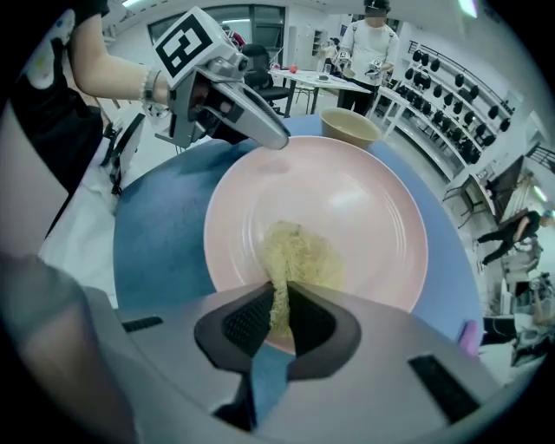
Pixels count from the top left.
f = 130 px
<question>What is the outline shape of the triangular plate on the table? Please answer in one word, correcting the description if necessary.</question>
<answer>Round</answer>
<question>what is distance between the plate at (365, 207) and the spot at (295, 256)
Reply in plain English.</question>
<answer>Estimated: 11.6 cm.</answer>
<question>What depth would a depth sensor at the camera report for the spot at (325, 250)? Reply in plain English.</question>
<answer>Estimated at 12.4 cm.</answer>
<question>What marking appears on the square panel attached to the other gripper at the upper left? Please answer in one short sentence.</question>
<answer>It bears a blocky black-and-white marker pattern.</answer>
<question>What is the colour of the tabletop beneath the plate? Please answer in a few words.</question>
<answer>It is blue.</answer>
